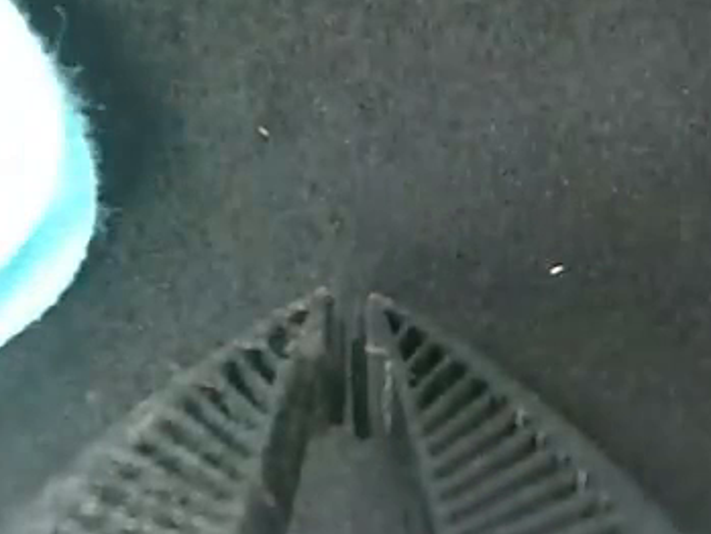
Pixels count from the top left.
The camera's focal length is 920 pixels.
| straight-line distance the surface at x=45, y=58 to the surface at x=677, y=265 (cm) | 10.8 |
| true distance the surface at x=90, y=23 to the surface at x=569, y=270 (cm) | 8.8 |
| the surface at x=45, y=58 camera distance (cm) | 15.2 |
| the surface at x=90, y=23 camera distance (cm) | 15.2 |
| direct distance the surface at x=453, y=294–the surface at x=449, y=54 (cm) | 3.9 |
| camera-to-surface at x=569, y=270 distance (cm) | 14.7 |
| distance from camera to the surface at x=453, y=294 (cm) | 14.8 |
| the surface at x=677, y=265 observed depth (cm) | 14.5 |
